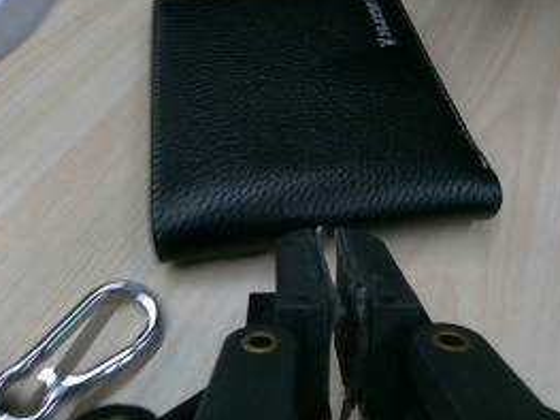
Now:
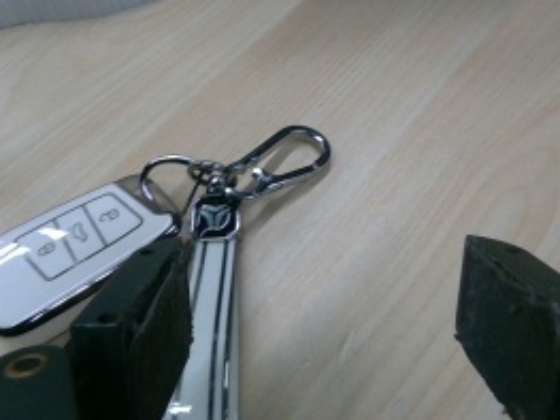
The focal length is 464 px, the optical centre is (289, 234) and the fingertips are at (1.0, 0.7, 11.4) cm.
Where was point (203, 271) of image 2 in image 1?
out of view
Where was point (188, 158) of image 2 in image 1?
out of view
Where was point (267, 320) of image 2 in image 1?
out of view
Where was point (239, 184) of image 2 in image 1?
[19, 398]
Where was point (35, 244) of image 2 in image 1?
out of view
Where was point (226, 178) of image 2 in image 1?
out of view
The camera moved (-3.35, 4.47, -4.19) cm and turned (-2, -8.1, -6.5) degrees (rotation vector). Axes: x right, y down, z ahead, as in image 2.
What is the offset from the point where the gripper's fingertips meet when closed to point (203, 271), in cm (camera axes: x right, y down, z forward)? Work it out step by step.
In image 1: out of view, so can't triangulate
Depth by eye ~ 14.2 cm
Right of the camera = (x - centre x) * depth / focal length = (203 - 289) * 14.2 / 464 = -2.6 cm
Down from the camera = (y - centre y) * depth / focal length = (271 - 234) * 14.2 / 464 = 1.1 cm
Offset = (right, down, depth) - fingertips = (-2.6, 1.1, 14.2) - (1.0, 0.7, 11.4) = (-3.6, 0.4, 2.8) cm
Would the fingertips close on that exact spot? no
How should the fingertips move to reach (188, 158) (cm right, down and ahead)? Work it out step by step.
In image 1: out of view, so can't triangulate
Depth by eye ~ 15.4 cm
Right of the camera = (x - centre x) * depth / focal length = (188 - 289) * 15.4 / 464 = -3.4 cm
Down from the camera = (y - centre y) * depth / focal length = (158 - 234) * 15.4 / 464 = -2.5 cm
Offset = (right, down, depth) - fingertips = (-3.4, -2.5, 15.4) - (1.0, 0.7, 11.4) = (-4.4, -3.2, 4.0) cm
Would the fingertips close on that exact spot? no
